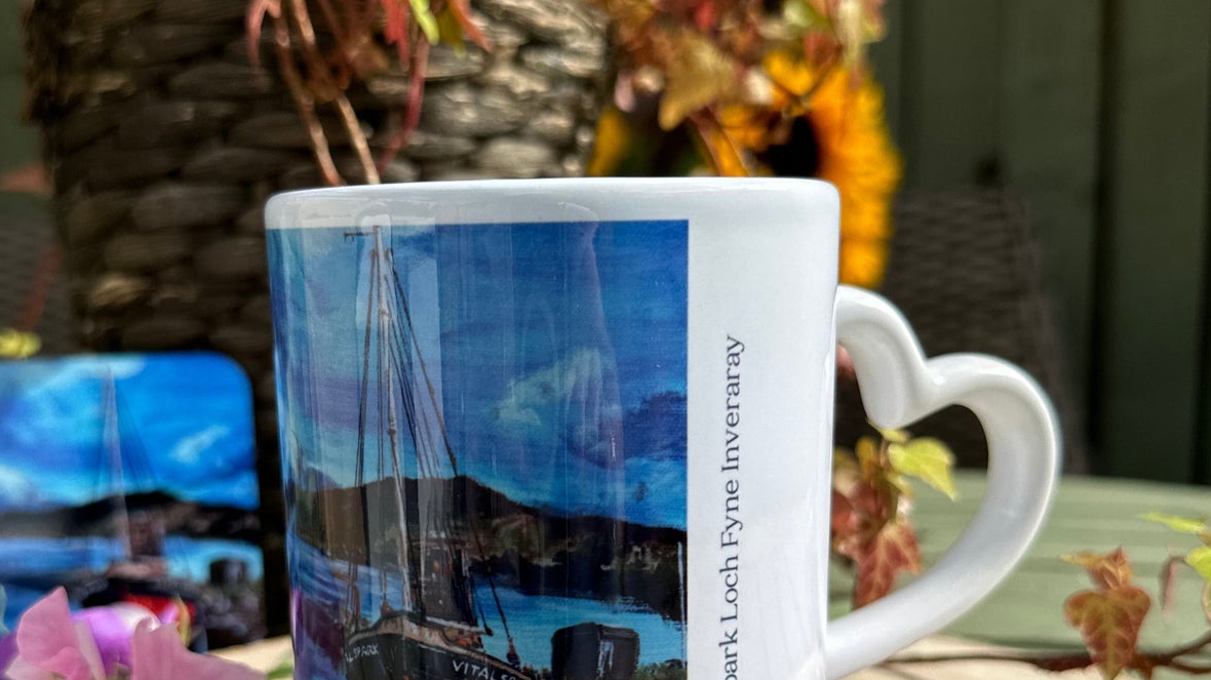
<question>What depth would a depth sensor at the camera report for the white ceramic mug at <587, 534>? Report lengths in inches. Just the number.</question>
<answer>11.1</answer>
<question>Give me the depth of the heart-shaped mug handle at <1008, 474>. Report lengths in inches. Just the number.</question>
<answer>13.3</answer>
<question>What's the depth to the spot at <193, 213>? Report lengths in inches. Just the number.</question>
<answer>18.0</answer>
<question>What's the depth to the spot at <328, 594>? Report lengths in inches. Just the number.</question>
<answer>11.8</answer>
<question>Depth reading at the spot at <197, 229>? Report lengths in inches. Just the number.</question>
<answer>18.1</answer>
<question>how far the white ceramic mug at <587, 534> from the spot at <197, 229>
Report lengths in inches. Just the number.</question>
<answer>8.1</answer>
<question>Could you check if the spot at <391, 423> is closer to the camera than 20 inches?</question>
<answer>Yes.</answer>
<question>Say how far the spot at <391, 423> is from the heart-shaped mug handle at <1008, 474>. Report lengths in inches. Just the number.</question>
<answer>4.1</answer>
